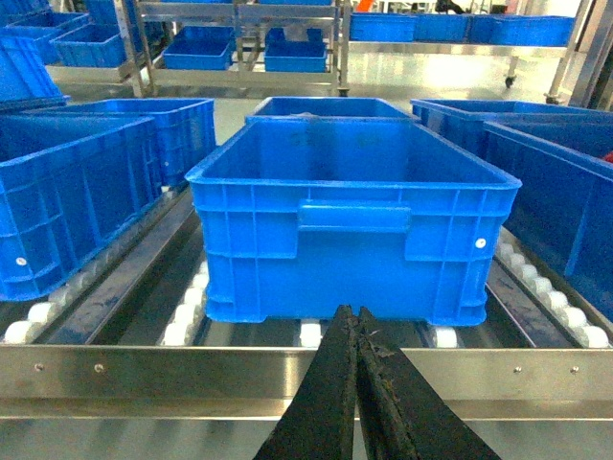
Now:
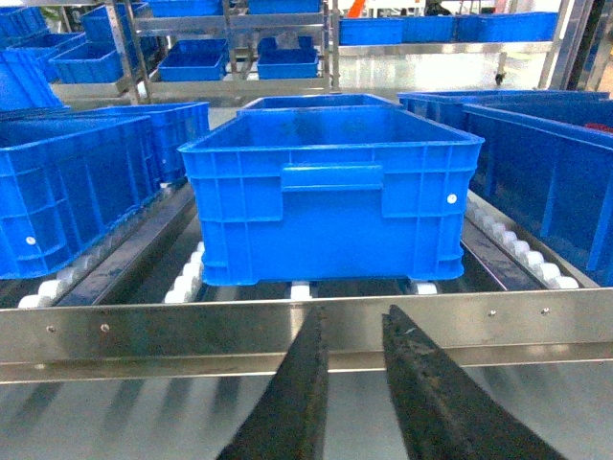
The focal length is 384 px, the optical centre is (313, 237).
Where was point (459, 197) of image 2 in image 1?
[488, 242]
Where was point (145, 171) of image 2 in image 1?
[146, 175]
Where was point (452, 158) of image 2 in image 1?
[486, 202]
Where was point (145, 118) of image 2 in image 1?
[148, 120]
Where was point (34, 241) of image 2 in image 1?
[24, 262]
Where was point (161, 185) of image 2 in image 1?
[162, 189]
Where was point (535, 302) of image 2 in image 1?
[565, 360]
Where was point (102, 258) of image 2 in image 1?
[99, 276]
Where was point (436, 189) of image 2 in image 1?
[465, 233]
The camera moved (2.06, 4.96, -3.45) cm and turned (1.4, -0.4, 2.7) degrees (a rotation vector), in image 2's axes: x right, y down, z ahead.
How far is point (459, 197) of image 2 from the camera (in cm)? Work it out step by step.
In image 1: (488, 242)
Lens distortion: small
Without the rotation = (488, 242) rotated by (-1.4, 0.4, -2.7) degrees = (492, 243)
Shift in y = 243 - 197 = 46 px
Pixels from centre = 243 - 237 = 6 px
Depth = (focal length * move down - pixels from centre * move ahead) / shift = (384 * 4.96 - 6 * (-3.45)) / 46 = (1904.64 - (-20.7)) / 46 = 1925.34 / 46 = 41.9 cm
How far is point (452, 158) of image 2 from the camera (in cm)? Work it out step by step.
In image 1: (486, 202)
Lens distortion: small
Without the rotation = (486, 202) rotated by (-1.4, 0.4, -2.7) degrees = (487, 203)
Shift in y = 203 - 158 = 45 px
Pixels from centre = 203 - 237 = -34 px
Depth = (focal length * move down - pixels from centre * move ahead) / shift = (384 * 4.96 - (-34) * (-3.45)) / 45 = (1904.64 - 117.3) / 45 = 1787.34 / 45 = 39.7 cm
